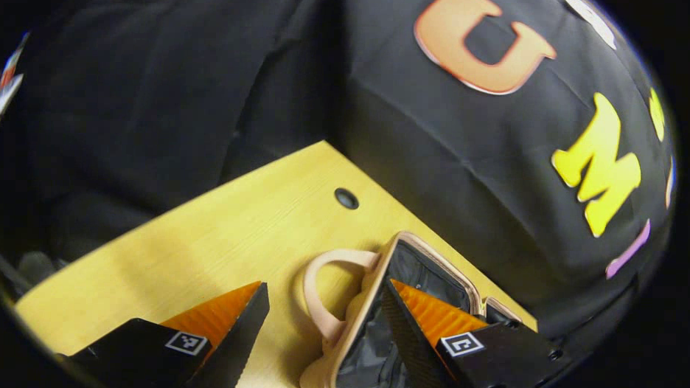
Q: Quick sanity check: the surface at column 228, row 267 more than 40 centimeters out from the camera?
A: No
Q: Find out if the surface at column 517, row 97 is farther than 20 centimeters from the camera
A: Yes
Q: Of the two, the surface at column 197, row 331 and the surface at column 417, row 23, which one is farther back?
A: The surface at column 417, row 23
Q: Q: distance between the surface at column 228, row 267 and the surface at column 517, row 97 (cm)?
A: 57.6 centimeters
Q: How much farther away does the surface at column 301, row 169 sit than the surface at column 250, row 277 (cm)?
A: 19.8 centimeters
